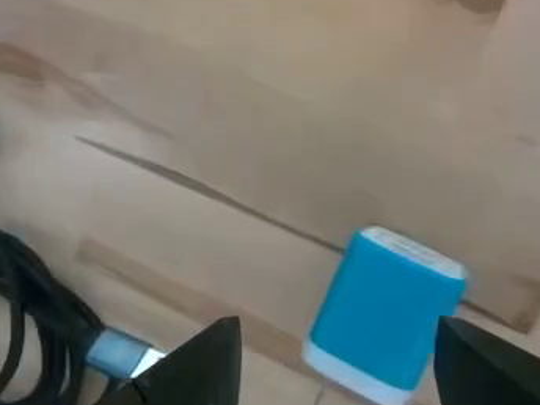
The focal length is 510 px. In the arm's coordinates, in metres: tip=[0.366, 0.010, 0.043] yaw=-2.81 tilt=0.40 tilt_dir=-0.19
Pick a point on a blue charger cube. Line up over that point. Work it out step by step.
Blue charger cube: pixel (397, 288)
Going straight down, the gripper lands at: (384, 299)
Offset right in the picture ≈ 0.004 m
Offset up in the picture ≈ 0.004 m
Picture right, in the arm's axes = (cos(yaw), sin(yaw)) = (cos(-2.81), sin(-2.81)) = (-0.946, -0.326)
Picture up, in the arm's axes = (-sin(yaw), cos(yaw)) = (0.326, -0.946)
Move = offset right · picture right + offset up · picture up = 0.004 · (-0.946, -0.326) + 0.004 · (0.326, -0.946) = (-0.002, -0.005) m
Goal = tip + move = (0.366, 0.010) + (-0.002, -0.005) = (0.364, 0.005) m
Length of the move = √((-0.002)² + (-0.005)²) = 0.005 m
Lined up to begin with (within 0.02 m)? 0.005 < 0.02, so yes
